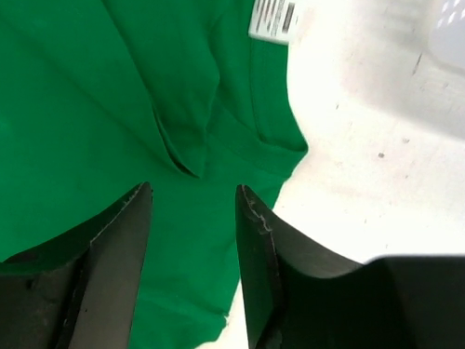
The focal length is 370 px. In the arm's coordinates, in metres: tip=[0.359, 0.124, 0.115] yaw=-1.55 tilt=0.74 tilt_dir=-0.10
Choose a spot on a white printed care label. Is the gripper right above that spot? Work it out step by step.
White printed care label: at (274, 20)
Going straight down, the gripper lands at: (182, 155)
Offset right in the image: about 0.059 m
Offset up in the image: about 0.087 m
Image right, in the arm's axes = (cos(yaw), sin(yaw)) = (cos(-1.55), sin(-1.55)) = (0.021, -1.000)
Image up, in the arm's axes = (-sin(yaw), cos(yaw)) = (1.000, 0.021)
Move = offset right * image right + offset up * image up = 0.059 * (0.021, -1.000) + 0.087 * (1.000, 0.021) = (0.088, -0.057) m
Target = tip + move = (0.359, 0.124) + (0.088, -0.057) = (0.447, 0.067) m
Length of the move = sqrt(0.088^2 + (-0.057)^2) = 0.105 m
Lined up (within 0.02 m)? 0.105 >= 0.02, so no
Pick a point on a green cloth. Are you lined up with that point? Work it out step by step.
Green cloth: at (86, 64)
Going straight down, the gripper lands at: (182, 155)
Offset right in the image: about -0.060 m
Offset up in the image: about 0.059 m
Image right, in the arm's axes = (cos(yaw), sin(yaw)) = (cos(-1.55), sin(-1.55)) = (0.021, -1.000)
Image up, in the arm's axes = (-sin(yaw), cos(yaw)) = (1.000, 0.021)
Move = offset right * image right + offset up * image up = -0.060 * (0.021, -1.000) + 0.059 * (1.000, 0.021) = (0.058, 0.061) m
Target = tip + move = (0.359, 0.124) + (0.058, 0.061) = (0.417, 0.185) m
Length of the move = sqrt(0.058^2 + 0.061^2) = 0.084 m
Lined up (within 0.02 m)? 0.084 >= 0.02, so no
